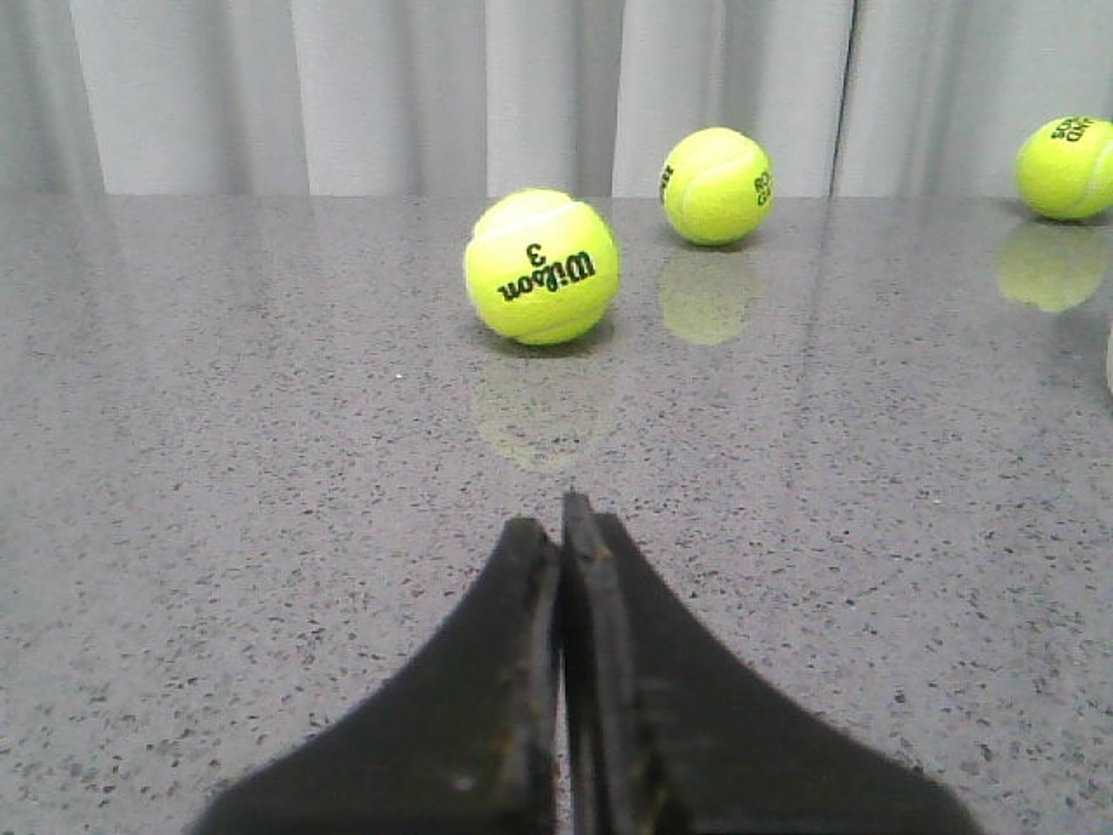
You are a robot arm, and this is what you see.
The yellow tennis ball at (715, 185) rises 6 cm from the counter.
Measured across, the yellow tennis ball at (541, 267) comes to 7 cm.
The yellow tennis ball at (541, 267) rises 7 cm from the counter.
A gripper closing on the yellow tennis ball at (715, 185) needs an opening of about 7 cm.
